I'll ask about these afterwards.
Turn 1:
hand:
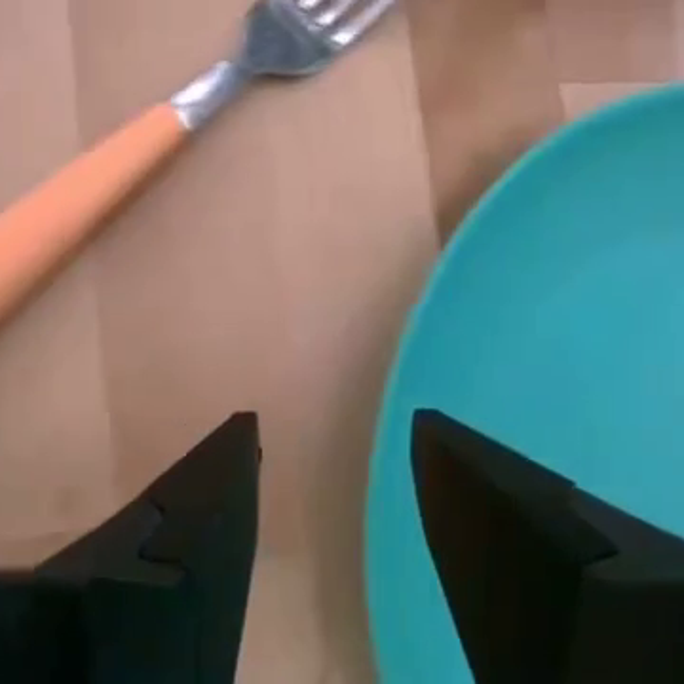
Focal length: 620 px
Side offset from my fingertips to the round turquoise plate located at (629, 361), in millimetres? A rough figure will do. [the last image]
right: 93 mm
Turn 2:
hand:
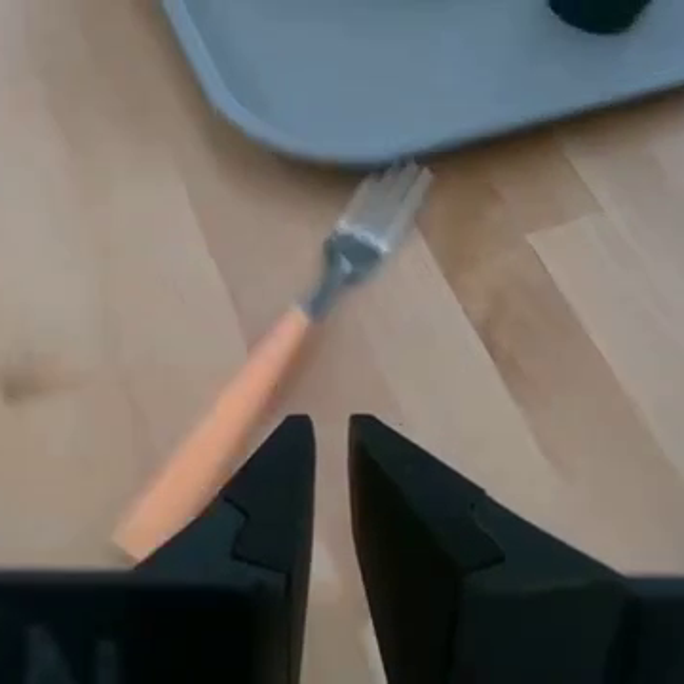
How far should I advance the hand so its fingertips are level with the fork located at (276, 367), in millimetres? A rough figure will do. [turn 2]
122 mm
